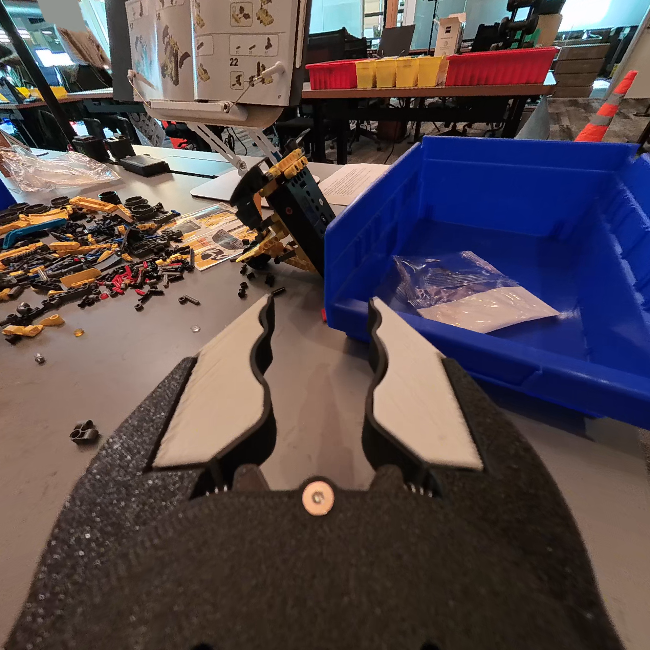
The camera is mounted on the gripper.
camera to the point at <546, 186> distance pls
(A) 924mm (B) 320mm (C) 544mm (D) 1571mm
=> (B)
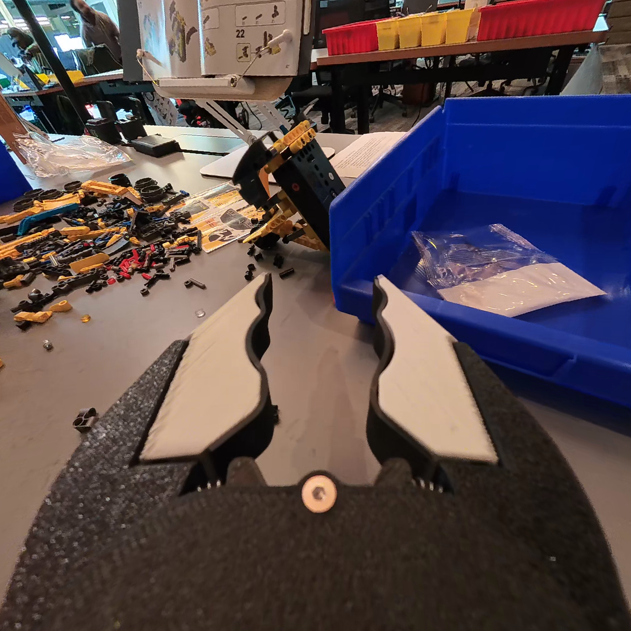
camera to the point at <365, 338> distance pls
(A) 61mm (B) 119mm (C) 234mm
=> (C)
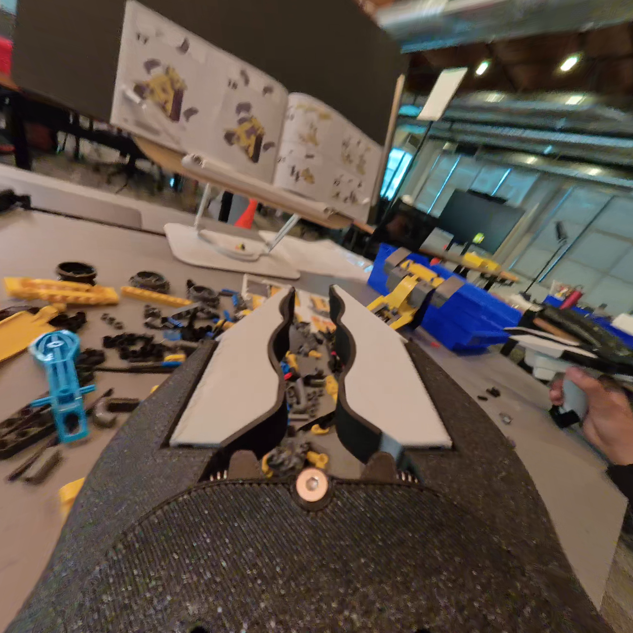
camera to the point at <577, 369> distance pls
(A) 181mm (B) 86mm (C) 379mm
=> (C)
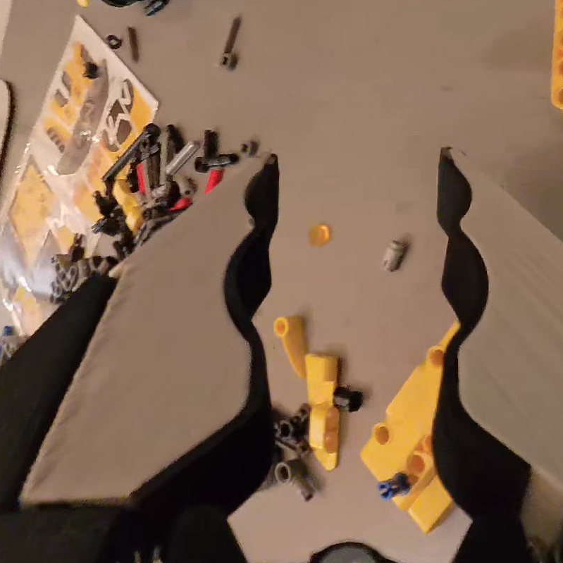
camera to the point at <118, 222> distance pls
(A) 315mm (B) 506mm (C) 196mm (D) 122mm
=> (A)
